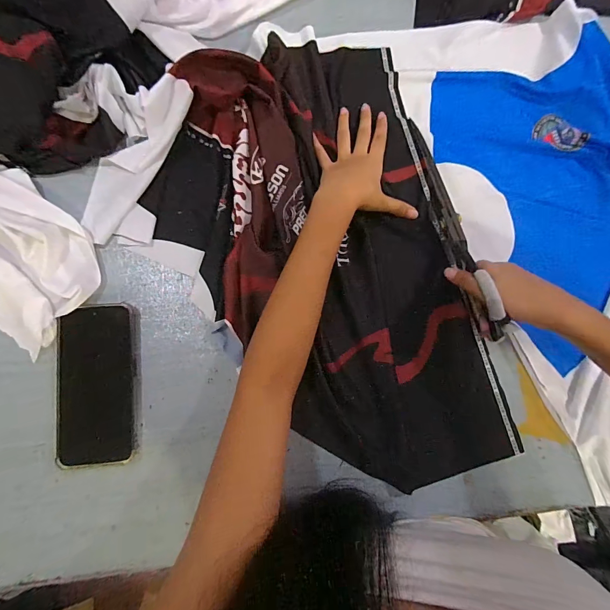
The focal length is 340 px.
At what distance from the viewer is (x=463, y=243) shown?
40.5cm

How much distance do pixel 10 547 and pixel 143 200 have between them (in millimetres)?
403

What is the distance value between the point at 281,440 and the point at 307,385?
0.320 feet

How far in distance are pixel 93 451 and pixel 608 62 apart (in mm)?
803

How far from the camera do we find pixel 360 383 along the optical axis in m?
0.398

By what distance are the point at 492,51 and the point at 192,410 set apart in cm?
61.6

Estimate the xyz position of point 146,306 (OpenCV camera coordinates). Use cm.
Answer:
(-18.2, 0.2, 39.0)

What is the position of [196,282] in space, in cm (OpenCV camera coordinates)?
(-12.7, -2.7, 39.9)

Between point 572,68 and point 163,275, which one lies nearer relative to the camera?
point 163,275

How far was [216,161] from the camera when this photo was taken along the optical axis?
41.5cm

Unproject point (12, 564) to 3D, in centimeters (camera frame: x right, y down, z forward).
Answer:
(-30.9, 27.4, 35.9)

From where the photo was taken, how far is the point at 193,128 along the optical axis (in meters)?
0.423

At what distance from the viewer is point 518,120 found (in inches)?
18.32

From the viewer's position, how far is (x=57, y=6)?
1.191ft

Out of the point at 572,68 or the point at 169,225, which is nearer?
the point at 169,225

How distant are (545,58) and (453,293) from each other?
1.192 ft

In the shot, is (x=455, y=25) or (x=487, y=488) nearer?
(x=487, y=488)

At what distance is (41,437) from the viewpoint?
37.4 cm

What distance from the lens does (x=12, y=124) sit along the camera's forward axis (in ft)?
1.193

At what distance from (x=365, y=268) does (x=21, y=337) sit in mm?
399

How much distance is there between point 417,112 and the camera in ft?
1.472
